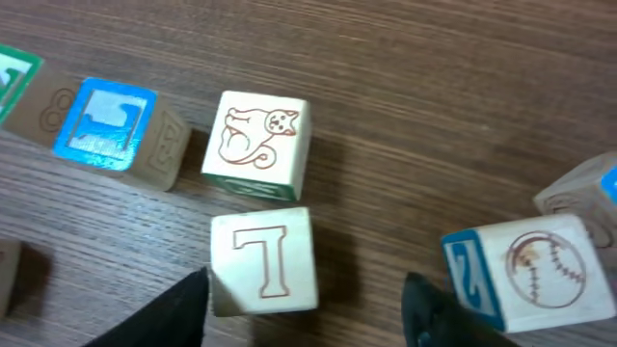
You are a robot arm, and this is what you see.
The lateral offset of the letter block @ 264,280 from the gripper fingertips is 0.01 metres to the left.
